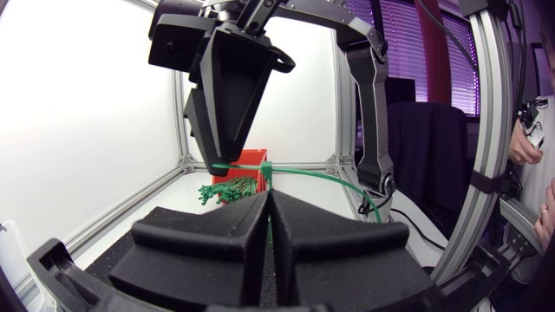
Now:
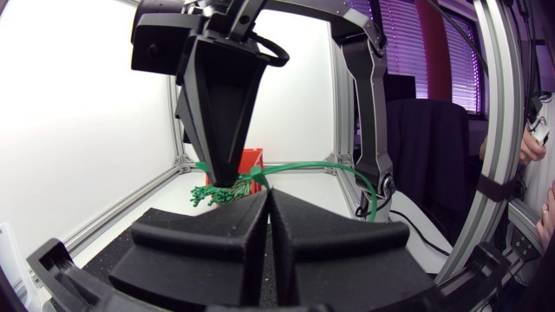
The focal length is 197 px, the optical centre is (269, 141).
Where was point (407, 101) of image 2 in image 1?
[407, 104]
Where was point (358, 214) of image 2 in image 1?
[360, 211]
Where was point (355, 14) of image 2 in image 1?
[359, 22]
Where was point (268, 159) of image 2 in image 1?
[271, 160]
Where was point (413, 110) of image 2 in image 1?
[412, 113]
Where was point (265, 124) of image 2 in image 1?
[269, 125]
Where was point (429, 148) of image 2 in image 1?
[428, 150]
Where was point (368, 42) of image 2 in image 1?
[370, 50]
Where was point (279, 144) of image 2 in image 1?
[282, 145]
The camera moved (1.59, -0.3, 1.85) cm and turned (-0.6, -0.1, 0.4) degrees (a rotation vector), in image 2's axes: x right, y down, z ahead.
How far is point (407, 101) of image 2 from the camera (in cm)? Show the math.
Match in image 1: (407, 104)
Lens distortion: too large to triangulate
Depth ≈ 76.2 cm
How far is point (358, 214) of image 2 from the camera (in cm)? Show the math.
Match in image 1: (360, 211)
Lens distortion: too large to triangulate
Depth ≈ 37.6 cm
